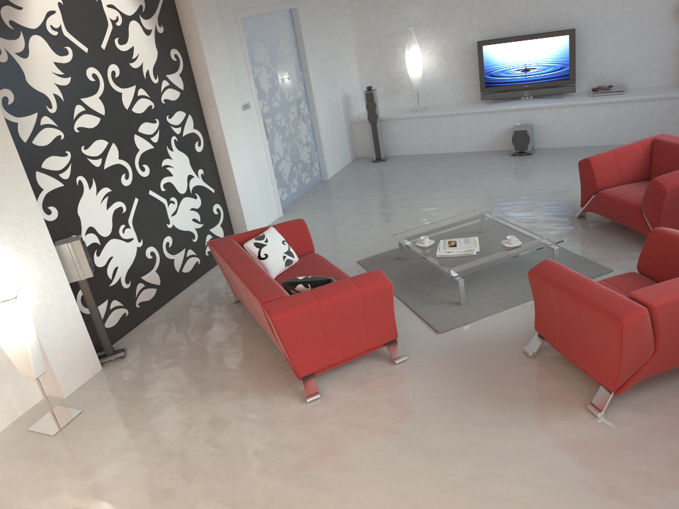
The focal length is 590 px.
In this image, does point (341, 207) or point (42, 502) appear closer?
point (42, 502)

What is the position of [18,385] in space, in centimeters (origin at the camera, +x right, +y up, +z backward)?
(-245, -100, -448)

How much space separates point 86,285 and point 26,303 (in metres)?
0.71

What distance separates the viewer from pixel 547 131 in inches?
336

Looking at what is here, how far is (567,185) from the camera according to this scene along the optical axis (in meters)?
7.09

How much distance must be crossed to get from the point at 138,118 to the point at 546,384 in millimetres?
4208

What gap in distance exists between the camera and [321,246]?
6617 millimetres

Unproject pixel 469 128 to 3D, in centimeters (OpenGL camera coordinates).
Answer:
(199, 193, -897)

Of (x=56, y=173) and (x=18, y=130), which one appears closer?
(x=18, y=130)

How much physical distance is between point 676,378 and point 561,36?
6.06 metres

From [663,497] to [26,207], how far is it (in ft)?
14.4

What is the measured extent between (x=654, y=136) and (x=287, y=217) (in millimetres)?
4306

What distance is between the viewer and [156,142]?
5.73 m

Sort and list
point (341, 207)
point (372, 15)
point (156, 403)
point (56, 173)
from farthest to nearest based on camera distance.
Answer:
point (372, 15) → point (341, 207) → point (56, 173) → point (156, 403)

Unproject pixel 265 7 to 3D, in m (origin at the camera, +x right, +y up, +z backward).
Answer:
(-0.92, 3.08, -7.32)

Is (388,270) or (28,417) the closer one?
(28,417)

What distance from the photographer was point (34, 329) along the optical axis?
416cm

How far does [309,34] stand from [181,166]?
11.3 feet

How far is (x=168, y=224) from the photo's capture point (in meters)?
5.90

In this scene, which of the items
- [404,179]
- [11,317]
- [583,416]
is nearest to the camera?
[583,416]

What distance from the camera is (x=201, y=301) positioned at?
19.1 feet

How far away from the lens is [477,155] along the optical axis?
8.88 m

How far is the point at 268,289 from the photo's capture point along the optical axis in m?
4.10
